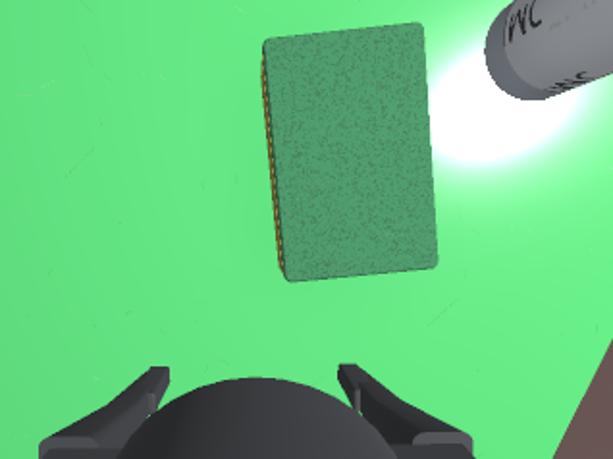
Query: Which is nearer to the camera, would you say: the sponge @ (349, 151) or pixel (515, 147)?
[A] the sponge @ (349, 151)
[B] pixel (515, 147)
Result: A
Query: Could you tell me how far apart pixel (411, 288) and the sponge @ (349, 151) really are?
[A] 17.3 cm
[B] 34.8 cm
[C] 8.6 cm
Result: C
Query: farther from camera: pixel (399, 43) or pixel (490, 344)?
[A] pixel (399, 43)
[B] pixel (490, 344)
Result: B
Query: Say which is more distant from the camera: pixel (353, 232) or pixel (475, 350).
[A] pixel (475, 350)
[B] pixel (353, 232)
Result: A
Query: In this picture, how far from the camera is pixel (411, 288)?
[A] 7.9 cm
[B] 12.8 cm
[C] 20.8 cm
Result: C
